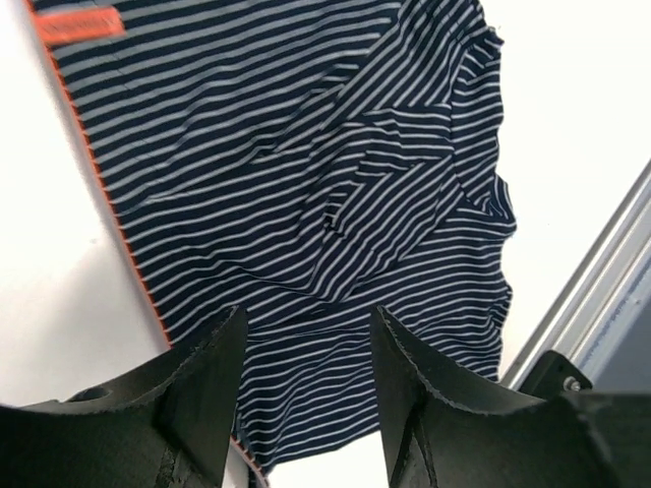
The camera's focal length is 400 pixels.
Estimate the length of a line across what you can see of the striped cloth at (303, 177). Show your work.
True size ≈ 23.2 cm
Edges: (127, 246), (501, 102)
Apparent size = √((501 - 127)² + (246 - 102)²) = 401 px
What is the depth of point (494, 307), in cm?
28.7
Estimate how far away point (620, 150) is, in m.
0.317
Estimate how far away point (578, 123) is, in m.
0.291
